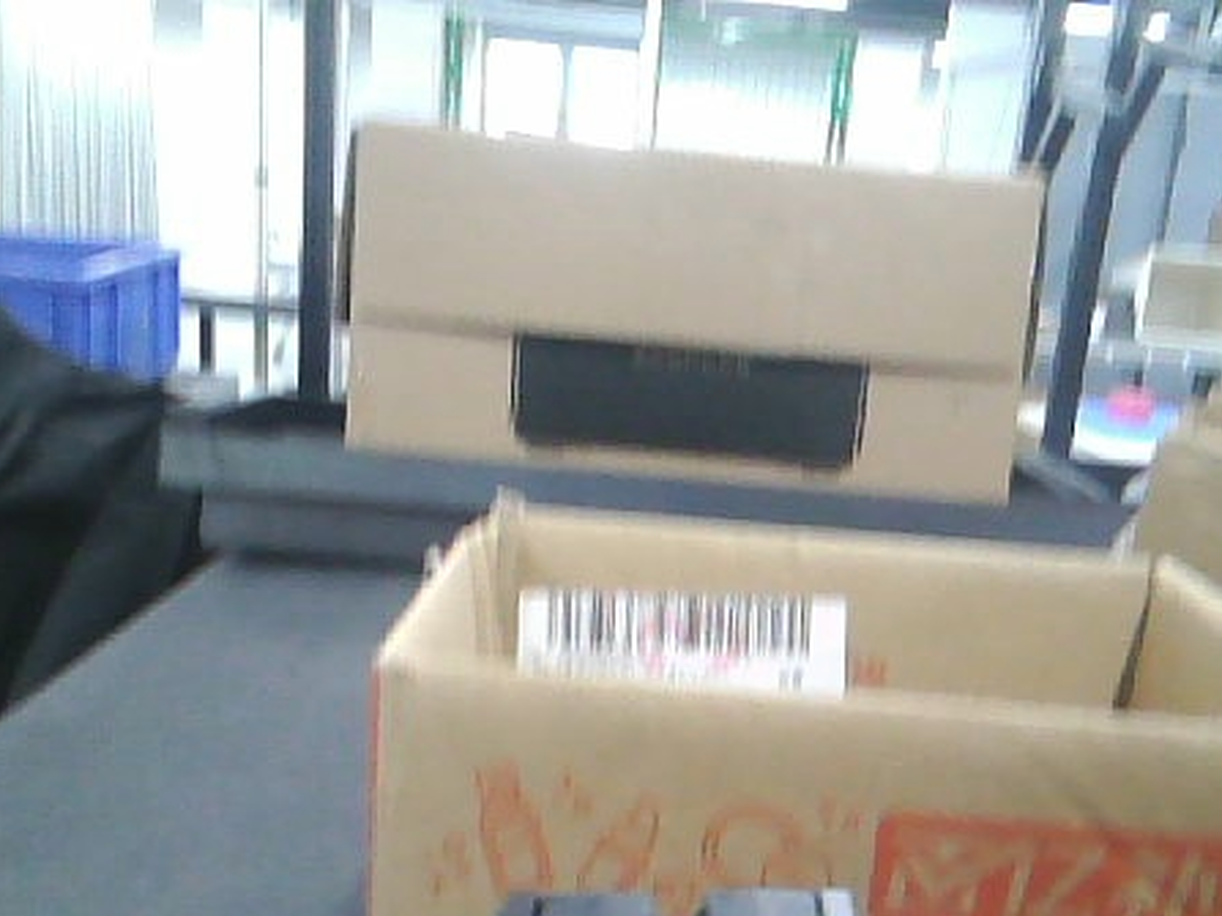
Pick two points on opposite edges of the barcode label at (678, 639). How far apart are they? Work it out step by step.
Actual size ≈ 9.5 cm
Opposite edges: (520, 634), (845, 646)
Size in pixels = √((845 − 520)² + (646 − 634)²) = 325 px
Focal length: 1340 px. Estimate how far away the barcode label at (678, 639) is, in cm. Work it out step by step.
Distance = focal length × actual size / size in pixels = 1340 × 9.5 / 325 = 39.2 cm
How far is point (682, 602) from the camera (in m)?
0.38
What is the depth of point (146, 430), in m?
0.92
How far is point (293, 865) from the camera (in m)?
0.51
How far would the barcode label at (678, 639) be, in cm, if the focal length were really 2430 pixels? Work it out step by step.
Distance = focal length × actual size / size in pixels = 2430 × 9.5 / 325 = 71.0 cm
